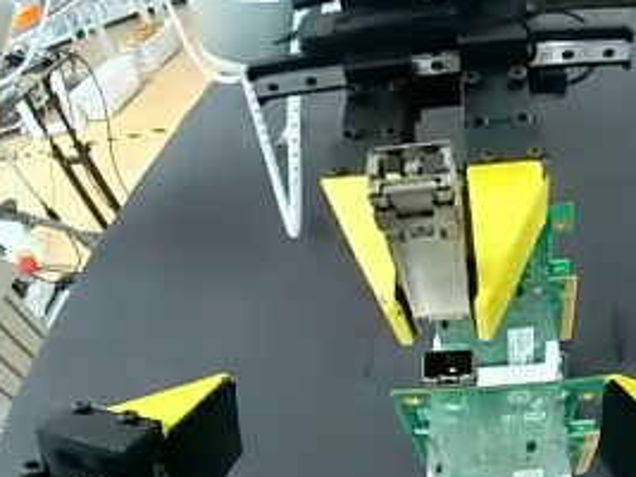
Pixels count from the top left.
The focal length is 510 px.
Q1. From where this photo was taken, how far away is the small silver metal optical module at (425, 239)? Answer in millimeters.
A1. Depth: 92 millimeters.

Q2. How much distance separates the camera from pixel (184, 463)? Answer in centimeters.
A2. The camera is 8.6 centimeters from pixel (184, 463).

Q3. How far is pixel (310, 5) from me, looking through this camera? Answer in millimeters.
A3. It's roughly 216 millimeters from the lens.

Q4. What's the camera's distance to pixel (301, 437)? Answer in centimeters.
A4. Roughly 30.3 centimeters.

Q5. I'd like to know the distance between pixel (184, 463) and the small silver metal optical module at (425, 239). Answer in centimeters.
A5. Straight line: 6.3 centimeters.

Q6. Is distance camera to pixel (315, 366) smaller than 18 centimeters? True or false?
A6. false

